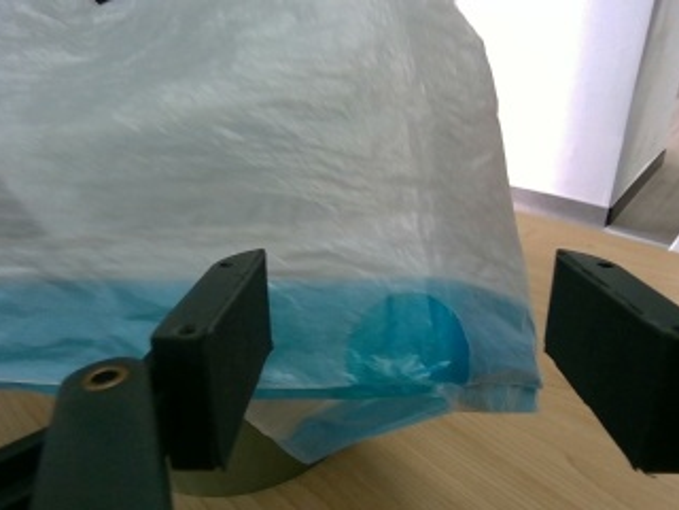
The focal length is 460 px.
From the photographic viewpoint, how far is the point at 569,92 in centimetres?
156.3

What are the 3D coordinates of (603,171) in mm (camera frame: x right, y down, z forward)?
(956, -303, 1606)

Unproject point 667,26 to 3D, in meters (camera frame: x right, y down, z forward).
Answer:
(1.099, -0.766, 1.469)

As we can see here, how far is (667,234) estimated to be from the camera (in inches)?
61.94

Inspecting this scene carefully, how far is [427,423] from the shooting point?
0.270 metres

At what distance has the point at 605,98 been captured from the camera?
1.501 m

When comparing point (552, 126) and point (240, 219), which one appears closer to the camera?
point (240, 219)

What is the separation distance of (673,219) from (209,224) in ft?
6.548

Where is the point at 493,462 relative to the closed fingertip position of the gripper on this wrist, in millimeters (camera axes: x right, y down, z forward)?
(67, 106, 132)

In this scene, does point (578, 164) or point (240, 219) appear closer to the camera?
point (240, 219)

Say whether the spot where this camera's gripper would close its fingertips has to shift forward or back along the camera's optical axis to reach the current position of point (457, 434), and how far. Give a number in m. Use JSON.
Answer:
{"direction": "forward", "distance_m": 0.151}

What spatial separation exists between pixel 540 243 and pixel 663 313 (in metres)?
0.387

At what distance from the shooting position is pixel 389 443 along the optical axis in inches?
10.36

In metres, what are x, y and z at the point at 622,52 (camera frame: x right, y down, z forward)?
(0.908, -0.650, 1.414)

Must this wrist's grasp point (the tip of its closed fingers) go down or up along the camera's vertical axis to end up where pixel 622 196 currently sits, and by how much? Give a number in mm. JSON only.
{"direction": "up", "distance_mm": 233}

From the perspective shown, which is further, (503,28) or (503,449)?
(503,28)

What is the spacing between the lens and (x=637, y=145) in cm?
167.0

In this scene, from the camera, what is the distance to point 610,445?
244 mm

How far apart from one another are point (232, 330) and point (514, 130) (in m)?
1.872

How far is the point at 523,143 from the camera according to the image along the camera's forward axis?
5.726 ft

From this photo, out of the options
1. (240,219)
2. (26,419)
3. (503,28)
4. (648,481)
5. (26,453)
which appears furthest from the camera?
(503,28)

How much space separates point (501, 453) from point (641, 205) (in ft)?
6.303

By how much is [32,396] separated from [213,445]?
12.82 inches

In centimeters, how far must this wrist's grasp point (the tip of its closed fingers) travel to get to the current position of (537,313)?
27.3

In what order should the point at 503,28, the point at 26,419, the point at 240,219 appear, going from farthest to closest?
1. the point at 503,28
2. the point at 26,419
3. the point at 240,219

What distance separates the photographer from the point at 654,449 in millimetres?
71
